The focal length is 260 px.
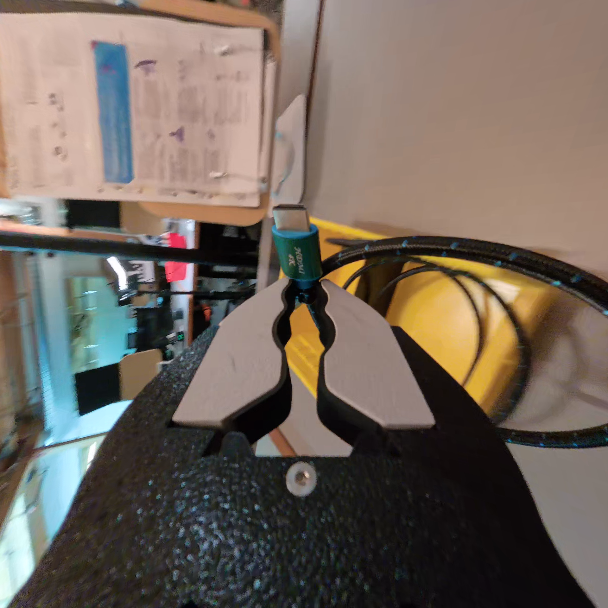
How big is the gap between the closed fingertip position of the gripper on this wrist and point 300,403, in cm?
46.9

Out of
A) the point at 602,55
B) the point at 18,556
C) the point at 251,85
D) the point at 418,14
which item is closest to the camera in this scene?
the point at 602,55

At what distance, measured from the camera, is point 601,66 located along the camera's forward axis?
0.632 ft

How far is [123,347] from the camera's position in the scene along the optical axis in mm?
4844

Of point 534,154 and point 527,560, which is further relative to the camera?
point 534,154

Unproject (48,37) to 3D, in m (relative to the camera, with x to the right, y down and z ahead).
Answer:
(-0.413, -0.431, 0.413)

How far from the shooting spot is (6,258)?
4756 millimetres

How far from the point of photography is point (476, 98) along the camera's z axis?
26.4 centimetres

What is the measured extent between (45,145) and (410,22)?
0.597 metres

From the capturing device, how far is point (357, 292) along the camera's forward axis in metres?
0.312

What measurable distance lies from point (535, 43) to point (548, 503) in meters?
0.403

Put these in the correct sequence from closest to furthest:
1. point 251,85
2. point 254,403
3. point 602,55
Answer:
point 254,403
point 602,55
point 251,85

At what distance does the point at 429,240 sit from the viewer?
99mm

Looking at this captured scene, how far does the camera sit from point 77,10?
15.94 inches

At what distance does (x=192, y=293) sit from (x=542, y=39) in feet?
5.456

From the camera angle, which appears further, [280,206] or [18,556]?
[18,556]

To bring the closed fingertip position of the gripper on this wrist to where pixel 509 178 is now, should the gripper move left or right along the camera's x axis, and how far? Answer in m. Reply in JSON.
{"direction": "right", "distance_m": 0.195}

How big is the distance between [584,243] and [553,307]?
5.4cm

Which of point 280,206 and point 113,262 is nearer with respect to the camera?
point 280,206

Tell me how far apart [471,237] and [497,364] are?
5.31 inches

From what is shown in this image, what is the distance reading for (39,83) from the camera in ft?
1.391

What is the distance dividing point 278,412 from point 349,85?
52.7 cm

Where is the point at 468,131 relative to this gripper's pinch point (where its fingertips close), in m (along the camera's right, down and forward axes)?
(0.175, -0.172, 0.127)

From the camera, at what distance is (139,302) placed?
10.073ft

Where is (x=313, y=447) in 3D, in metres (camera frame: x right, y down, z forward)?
(0.020, 0.292, 0.518)

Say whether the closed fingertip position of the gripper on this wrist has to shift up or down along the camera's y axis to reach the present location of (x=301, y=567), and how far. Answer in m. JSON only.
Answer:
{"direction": "down", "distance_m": 0.051}

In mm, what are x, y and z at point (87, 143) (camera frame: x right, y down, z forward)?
(-368, -273, 435)
